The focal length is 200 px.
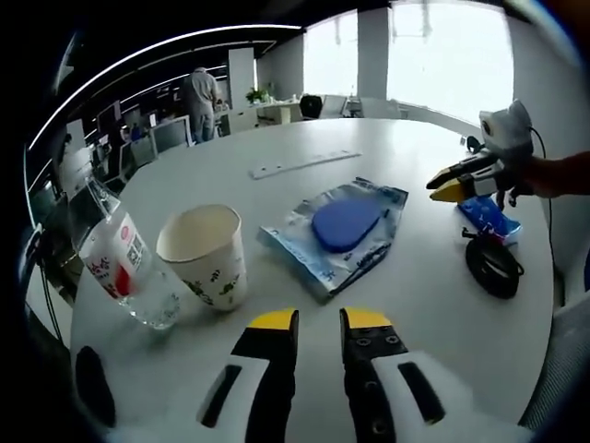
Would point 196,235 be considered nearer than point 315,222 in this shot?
Yes

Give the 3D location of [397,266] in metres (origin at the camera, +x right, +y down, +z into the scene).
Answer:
(0.096, 0.044, 0.203)

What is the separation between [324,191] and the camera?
0.331 metres

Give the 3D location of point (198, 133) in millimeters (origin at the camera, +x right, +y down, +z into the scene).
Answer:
(-1371, -1127, 1851)

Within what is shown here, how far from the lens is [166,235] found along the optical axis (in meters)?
0.130

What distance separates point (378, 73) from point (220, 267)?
3168 millimetres

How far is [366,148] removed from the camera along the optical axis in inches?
21.26

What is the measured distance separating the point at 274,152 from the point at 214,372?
51.1 cm

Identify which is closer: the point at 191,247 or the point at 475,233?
the point at 191,247

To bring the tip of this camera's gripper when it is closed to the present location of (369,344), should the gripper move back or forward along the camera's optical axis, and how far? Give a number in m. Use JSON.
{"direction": "back", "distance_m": 0.050}

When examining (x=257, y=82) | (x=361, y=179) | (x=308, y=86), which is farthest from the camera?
(x=257, y=82)

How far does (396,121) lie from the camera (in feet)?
3.790

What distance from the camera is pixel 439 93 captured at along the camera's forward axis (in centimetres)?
153.6

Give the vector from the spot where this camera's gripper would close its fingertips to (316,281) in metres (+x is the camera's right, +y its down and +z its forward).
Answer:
(0.006, -0.002, 0.049)

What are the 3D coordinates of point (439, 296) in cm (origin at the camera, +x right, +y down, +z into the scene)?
(13.4, 7.4, 16.6)

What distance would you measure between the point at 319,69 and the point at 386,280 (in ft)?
13.903

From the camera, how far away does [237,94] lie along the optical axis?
4.135 m

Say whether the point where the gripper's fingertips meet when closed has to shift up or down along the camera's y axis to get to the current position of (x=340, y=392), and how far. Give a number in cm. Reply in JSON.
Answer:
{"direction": "down", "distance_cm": 7.4}

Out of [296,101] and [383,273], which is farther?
[296,101]

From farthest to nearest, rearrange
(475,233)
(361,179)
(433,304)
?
(361,179) > (475,233) > (433,304)

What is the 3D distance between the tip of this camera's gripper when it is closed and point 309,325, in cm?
4.6

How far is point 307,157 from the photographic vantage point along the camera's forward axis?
470 mm

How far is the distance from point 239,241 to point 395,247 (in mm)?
181

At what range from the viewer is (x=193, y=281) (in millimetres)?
122

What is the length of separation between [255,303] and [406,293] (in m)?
0.149

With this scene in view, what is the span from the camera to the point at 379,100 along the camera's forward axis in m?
1.311

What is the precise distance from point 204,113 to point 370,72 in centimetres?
242.5
